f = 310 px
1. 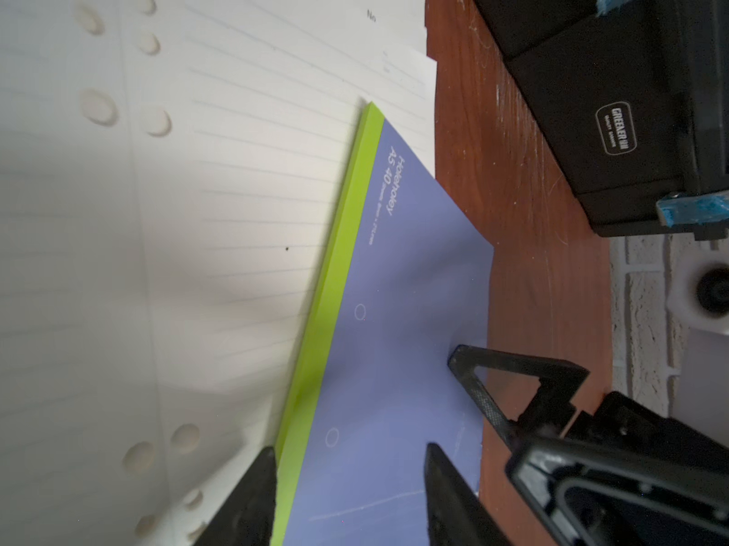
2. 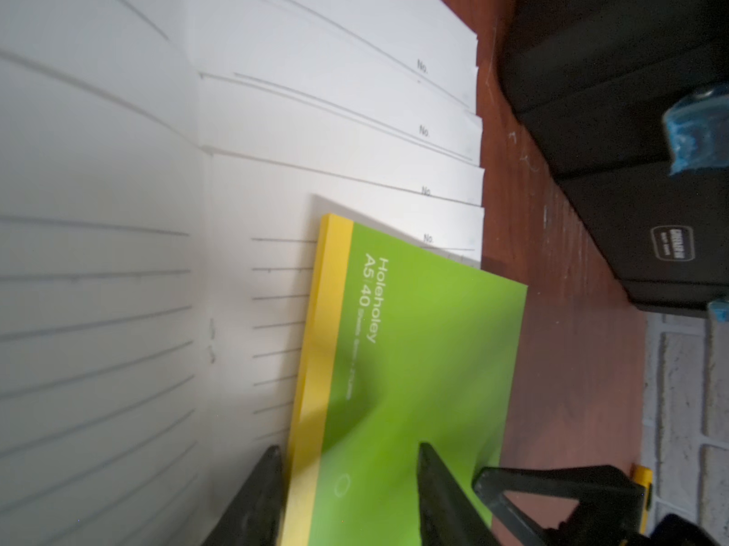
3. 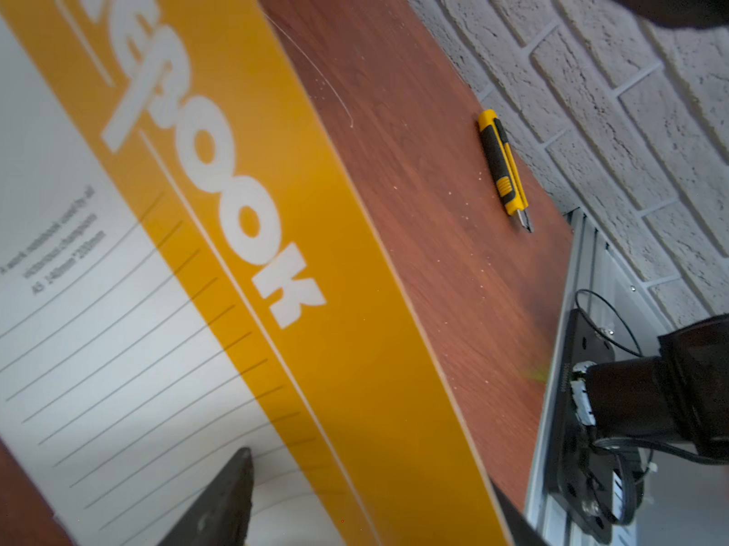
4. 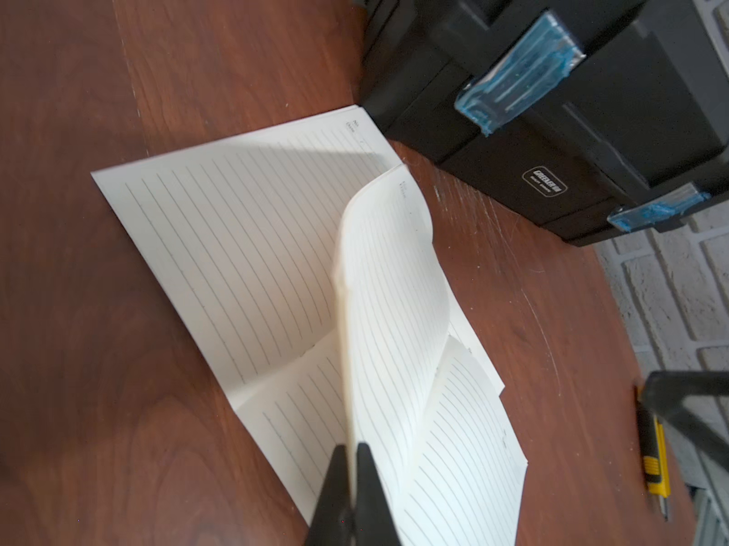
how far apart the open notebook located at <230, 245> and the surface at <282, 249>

approximately 3.1 cm

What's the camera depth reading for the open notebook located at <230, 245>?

approximately 17.8 cm

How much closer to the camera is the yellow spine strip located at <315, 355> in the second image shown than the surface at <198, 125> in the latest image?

9.9 cm

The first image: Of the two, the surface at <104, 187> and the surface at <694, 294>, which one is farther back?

the surface at <694, 294>

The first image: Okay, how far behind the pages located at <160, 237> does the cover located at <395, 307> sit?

approximately 6.6 cm

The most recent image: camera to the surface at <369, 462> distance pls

approximately 8.0 cm

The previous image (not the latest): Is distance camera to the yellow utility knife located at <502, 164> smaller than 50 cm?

yes

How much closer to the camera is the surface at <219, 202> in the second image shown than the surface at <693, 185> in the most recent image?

23.3 cm

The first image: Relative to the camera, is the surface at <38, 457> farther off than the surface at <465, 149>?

no

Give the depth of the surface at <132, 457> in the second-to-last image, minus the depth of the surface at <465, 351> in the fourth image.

-16.6 cm

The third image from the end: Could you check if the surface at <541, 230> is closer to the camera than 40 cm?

yes

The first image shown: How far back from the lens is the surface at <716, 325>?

approximately 12.7 cm

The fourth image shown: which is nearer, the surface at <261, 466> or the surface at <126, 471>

the surface at <126, 471>

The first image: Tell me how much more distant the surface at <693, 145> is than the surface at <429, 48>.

approximately 6.6 cm

